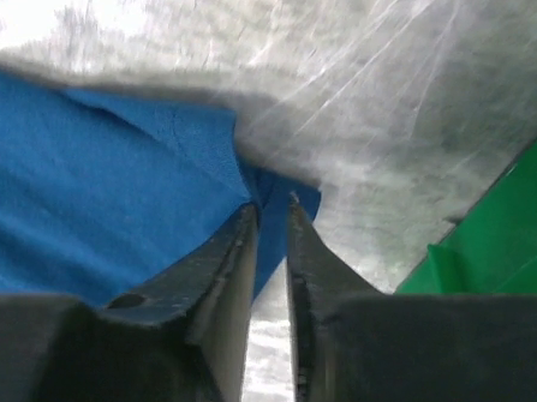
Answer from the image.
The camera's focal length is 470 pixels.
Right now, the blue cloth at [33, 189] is 9.5 cm from the gripper tips.
